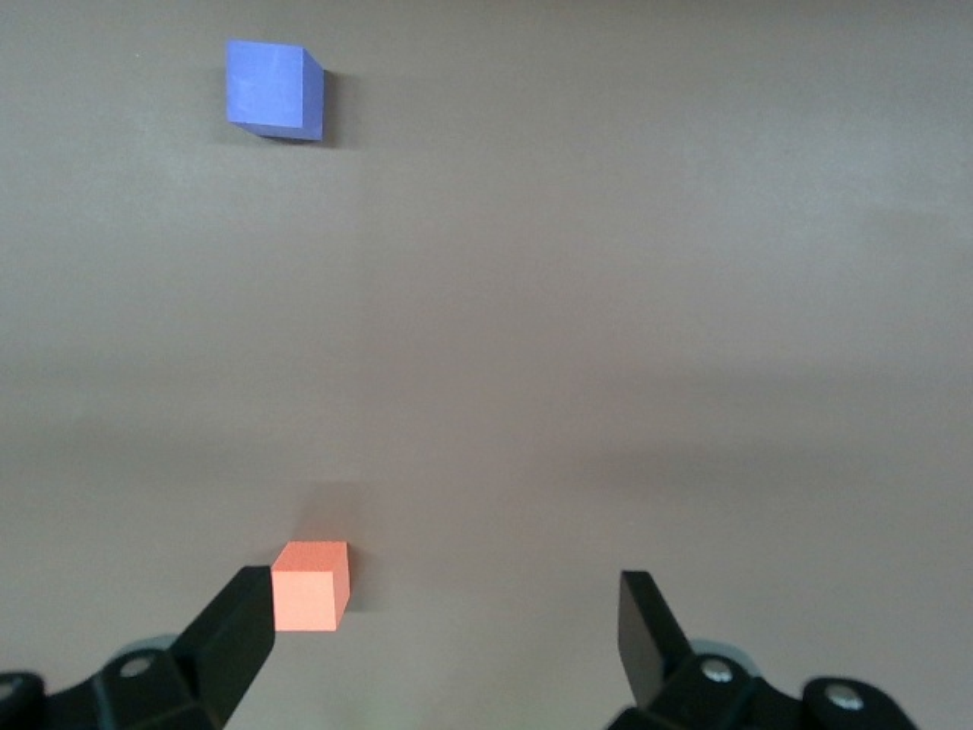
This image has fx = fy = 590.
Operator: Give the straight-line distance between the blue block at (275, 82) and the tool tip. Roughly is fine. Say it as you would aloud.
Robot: Four hundred thirty-five millimetres.
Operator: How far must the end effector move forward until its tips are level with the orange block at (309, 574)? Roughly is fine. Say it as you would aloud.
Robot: Three hundred sixty-six millimetres.
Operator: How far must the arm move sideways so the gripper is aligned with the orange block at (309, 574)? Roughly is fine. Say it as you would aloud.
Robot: One hundred fifty-four millimetres left.
